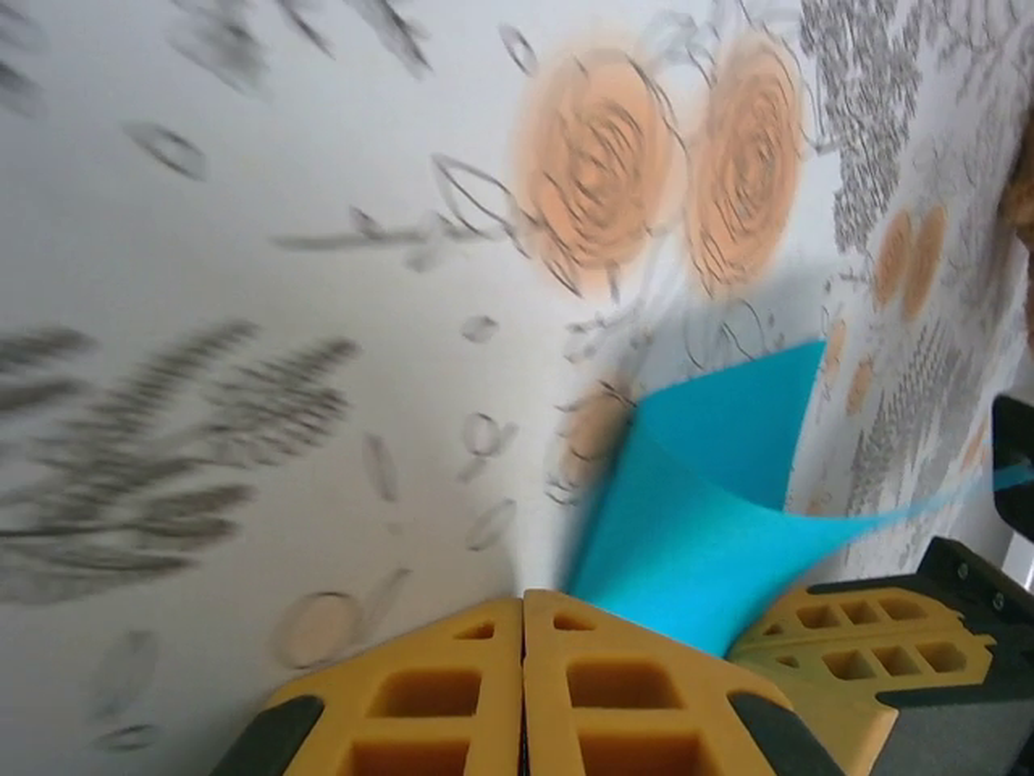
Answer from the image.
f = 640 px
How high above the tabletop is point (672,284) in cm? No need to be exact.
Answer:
It's 0cm up.
